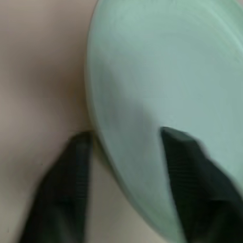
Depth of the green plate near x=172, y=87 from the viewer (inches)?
The camera is separated from the green plate near x=172, y=87 by 5.8 inches.
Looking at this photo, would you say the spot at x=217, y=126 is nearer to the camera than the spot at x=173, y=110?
No
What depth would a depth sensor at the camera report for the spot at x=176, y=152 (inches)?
The estimated depth of the spot at x=176, y=152 from the camera is 3.4 inches.
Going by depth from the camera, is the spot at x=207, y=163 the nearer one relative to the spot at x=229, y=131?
Yes
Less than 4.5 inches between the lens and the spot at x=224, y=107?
No
